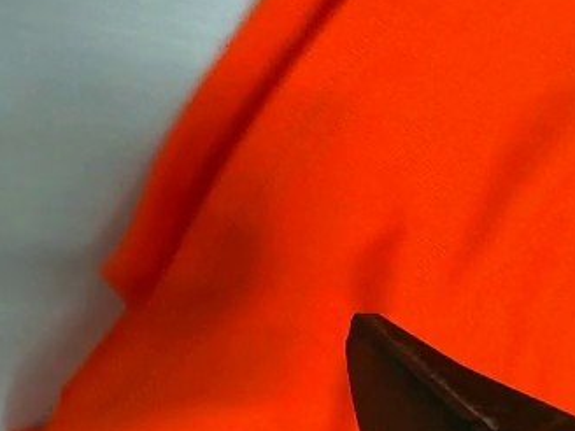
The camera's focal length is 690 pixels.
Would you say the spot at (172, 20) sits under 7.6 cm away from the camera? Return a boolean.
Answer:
false
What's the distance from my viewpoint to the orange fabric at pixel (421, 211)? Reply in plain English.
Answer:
The camera is 21.2 cm from the orange fabric at pixel (421, 211).
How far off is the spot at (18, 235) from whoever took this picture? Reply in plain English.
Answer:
Its depth is about 17.9 cm.
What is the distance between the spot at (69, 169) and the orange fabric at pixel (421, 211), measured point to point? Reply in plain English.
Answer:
That's roughly 10.3 cm.
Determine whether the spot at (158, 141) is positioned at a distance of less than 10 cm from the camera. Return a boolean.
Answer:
false
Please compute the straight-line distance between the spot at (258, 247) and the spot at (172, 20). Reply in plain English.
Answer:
Estimated: 6.9 cm.
